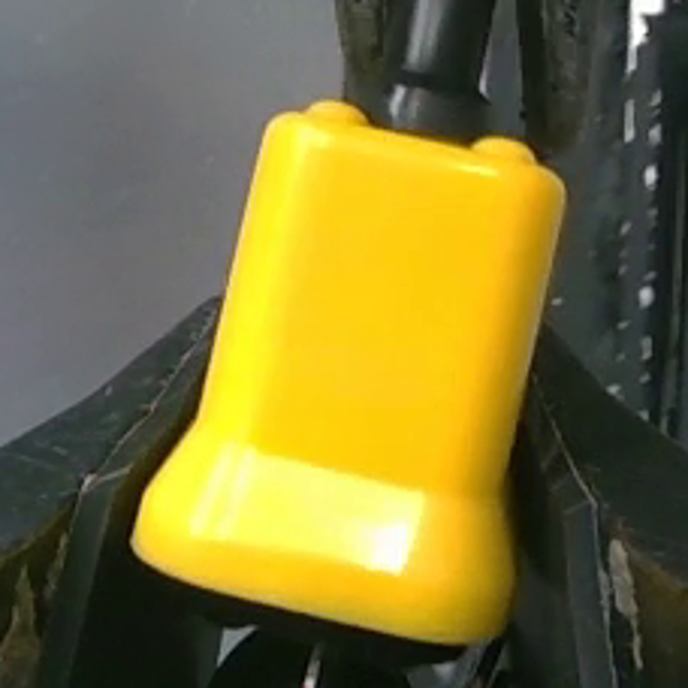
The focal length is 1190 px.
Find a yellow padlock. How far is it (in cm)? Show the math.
Location: (333, 481)
Edge pixels: (311, 616), (419, 133)
Apparent span = √((419 − 311)² + (616 − 133)²) = 495 px
Actual span ≈ 3.5 cm
Depth = focal length × actual span ÷ apparent span = 1190 × 3.5 ÷ 495 = 8.4 cm
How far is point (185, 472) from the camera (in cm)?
8.7
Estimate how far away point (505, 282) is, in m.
0.085
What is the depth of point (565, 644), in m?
0.068
